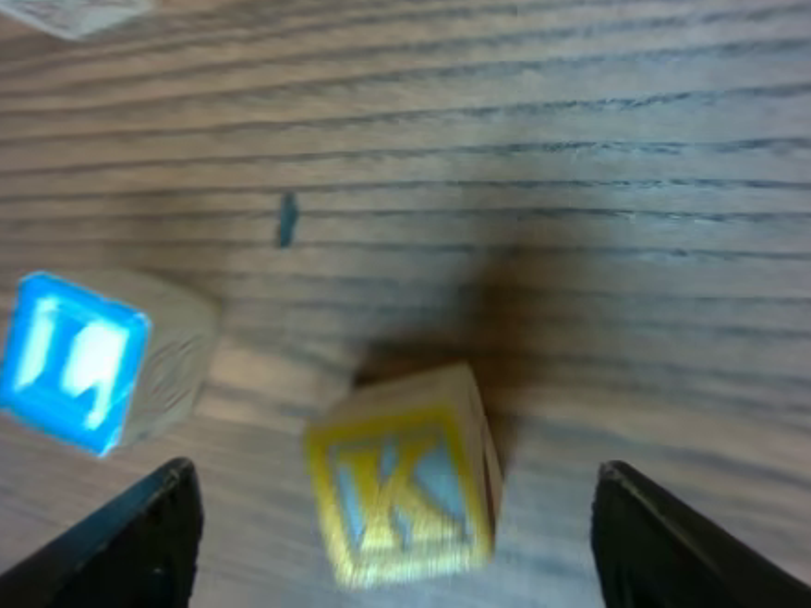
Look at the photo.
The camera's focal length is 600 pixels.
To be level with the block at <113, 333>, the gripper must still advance 3.1 cm.
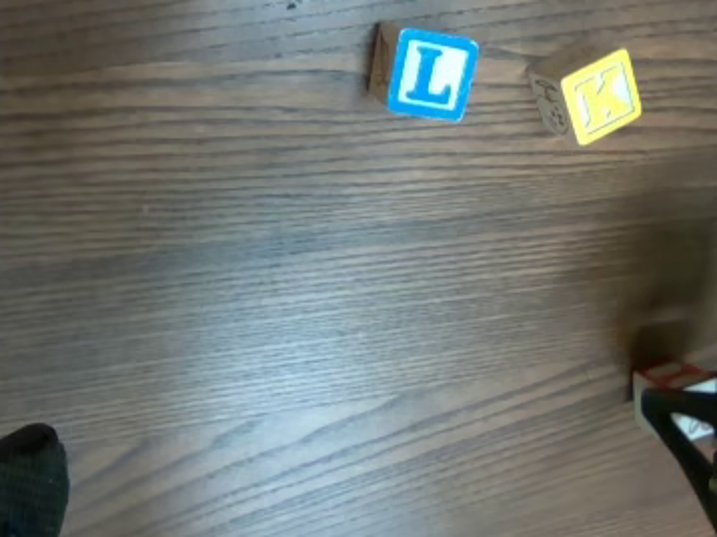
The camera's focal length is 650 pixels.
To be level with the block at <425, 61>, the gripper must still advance 16.5 cm.
